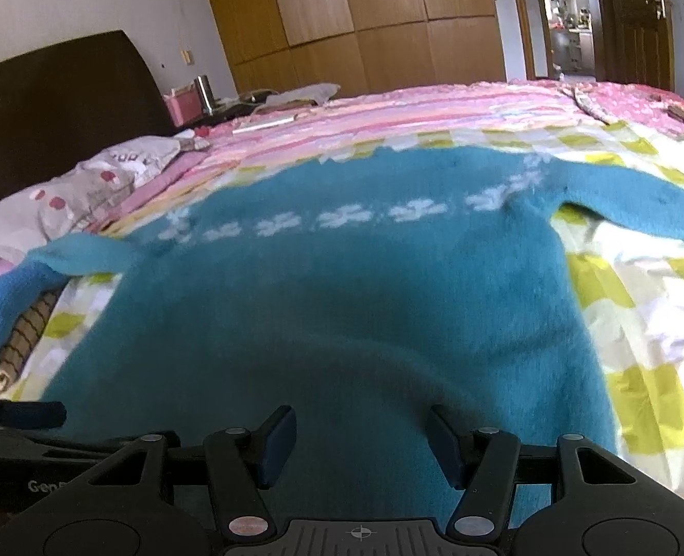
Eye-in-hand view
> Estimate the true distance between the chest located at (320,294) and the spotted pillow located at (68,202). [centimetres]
Looks like 65.6cm.
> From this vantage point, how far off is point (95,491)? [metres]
I'd estimate 0.053m.
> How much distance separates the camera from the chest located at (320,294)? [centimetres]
27.8cm or so.
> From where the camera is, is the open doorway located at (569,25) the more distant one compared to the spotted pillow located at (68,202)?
Yes.
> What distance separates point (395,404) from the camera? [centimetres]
About 18.3cm.
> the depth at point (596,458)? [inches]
It's 2.6in away.
